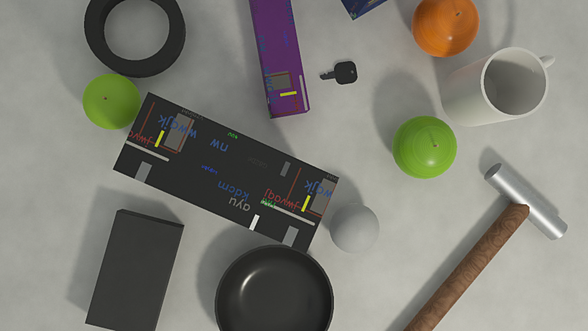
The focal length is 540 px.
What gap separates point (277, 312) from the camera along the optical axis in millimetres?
629

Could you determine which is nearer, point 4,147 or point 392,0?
point 4,147

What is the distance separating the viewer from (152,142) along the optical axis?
0.407 meters

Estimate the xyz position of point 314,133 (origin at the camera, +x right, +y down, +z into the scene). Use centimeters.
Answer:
(2.4, -3.7, 63.9)

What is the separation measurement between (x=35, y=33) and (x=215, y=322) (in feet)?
1.265

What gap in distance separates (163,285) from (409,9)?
0.429 metres

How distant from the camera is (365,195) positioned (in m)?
0.645

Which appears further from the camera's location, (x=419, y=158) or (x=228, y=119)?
(x=228, y=119)

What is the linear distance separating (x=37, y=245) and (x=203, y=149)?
31.1 centimetres

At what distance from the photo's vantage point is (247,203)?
0.414 metres

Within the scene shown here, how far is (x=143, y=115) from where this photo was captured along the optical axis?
0.407 meters

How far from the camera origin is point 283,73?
59.9cm

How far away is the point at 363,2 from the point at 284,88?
0.408 feet

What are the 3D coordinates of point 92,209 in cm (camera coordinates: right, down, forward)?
(-22.8, 5.0, 61.4)

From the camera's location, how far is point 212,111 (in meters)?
0.628

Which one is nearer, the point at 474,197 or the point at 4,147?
the point at 4,147

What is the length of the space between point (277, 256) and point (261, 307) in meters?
0.063

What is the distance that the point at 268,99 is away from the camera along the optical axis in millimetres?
608

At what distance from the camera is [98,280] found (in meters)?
0.585

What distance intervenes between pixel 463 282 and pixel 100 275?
16.09 inches

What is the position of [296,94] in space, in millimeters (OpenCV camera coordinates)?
(3, -79, 600)
